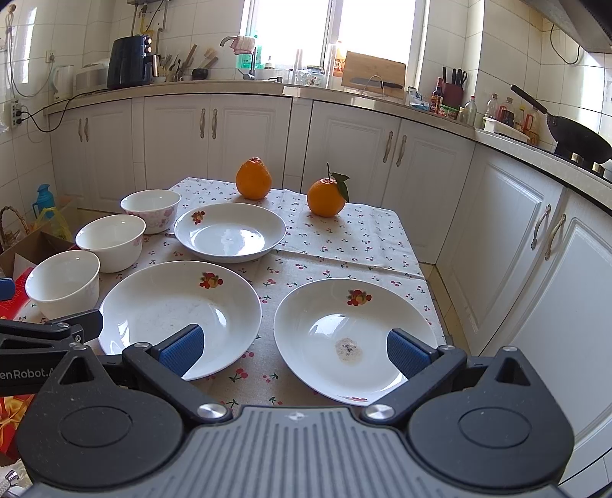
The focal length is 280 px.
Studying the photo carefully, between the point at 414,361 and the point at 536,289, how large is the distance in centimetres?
83.2

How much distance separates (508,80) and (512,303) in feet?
4.106

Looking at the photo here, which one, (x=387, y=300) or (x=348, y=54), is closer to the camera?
(x=387, y=300)

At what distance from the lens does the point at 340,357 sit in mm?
293

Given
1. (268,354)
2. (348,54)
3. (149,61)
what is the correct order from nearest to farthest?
(268,354) → (149,61) → (348,54)

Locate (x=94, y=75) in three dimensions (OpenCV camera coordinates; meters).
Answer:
(-1.199, -1.111, 1.087)

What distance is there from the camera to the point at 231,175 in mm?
1292

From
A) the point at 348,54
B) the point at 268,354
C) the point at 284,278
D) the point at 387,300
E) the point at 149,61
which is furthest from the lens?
the point at 348,54

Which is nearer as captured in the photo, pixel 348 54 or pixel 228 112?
pixel 228 112

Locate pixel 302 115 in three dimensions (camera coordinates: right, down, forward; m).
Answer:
(0.027, -0.629, 1.108)

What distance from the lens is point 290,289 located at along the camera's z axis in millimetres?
390

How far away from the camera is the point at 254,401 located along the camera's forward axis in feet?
0.784

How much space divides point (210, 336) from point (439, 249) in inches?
53.50

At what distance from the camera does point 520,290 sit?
681 millimetres

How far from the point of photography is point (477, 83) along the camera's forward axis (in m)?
1.051

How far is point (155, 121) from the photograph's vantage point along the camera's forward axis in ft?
3.829

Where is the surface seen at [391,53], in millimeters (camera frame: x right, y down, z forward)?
(579, -1281, 1327)

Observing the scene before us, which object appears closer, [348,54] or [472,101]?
[472,101]

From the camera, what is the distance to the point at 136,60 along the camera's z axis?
102.4 centimetres

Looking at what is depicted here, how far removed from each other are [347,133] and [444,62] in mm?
932

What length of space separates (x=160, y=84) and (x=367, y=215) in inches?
45.11

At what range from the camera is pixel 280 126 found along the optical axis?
1.144m

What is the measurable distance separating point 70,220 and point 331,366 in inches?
74.25
